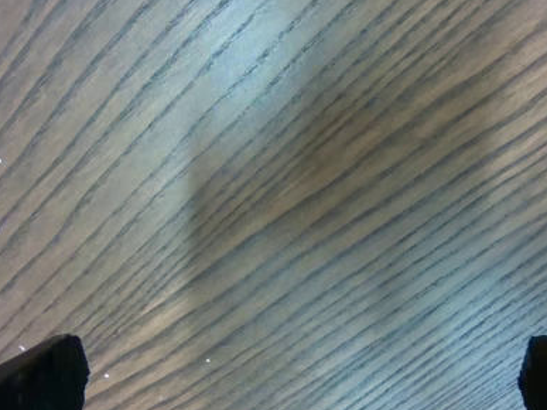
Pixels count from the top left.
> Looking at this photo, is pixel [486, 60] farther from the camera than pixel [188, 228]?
No
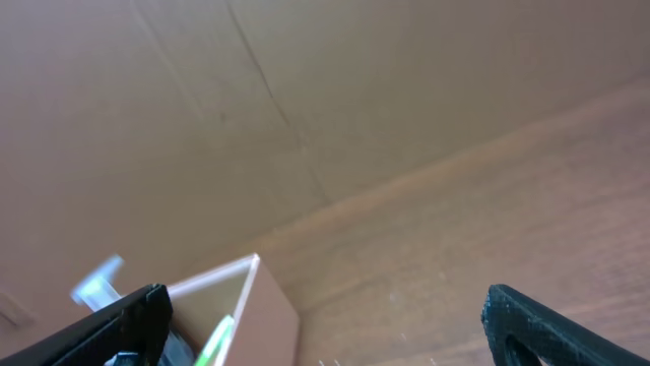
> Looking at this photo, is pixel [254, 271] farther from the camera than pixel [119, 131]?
No
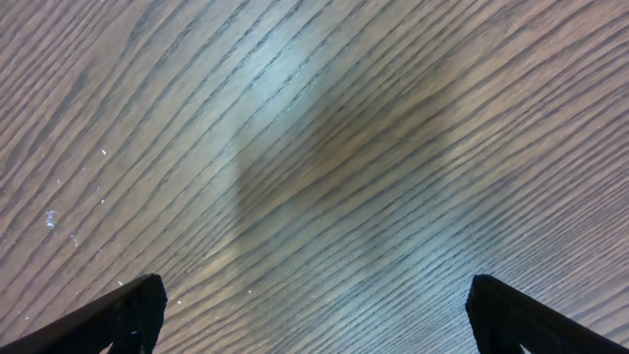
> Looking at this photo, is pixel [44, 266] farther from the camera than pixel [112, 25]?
Yes
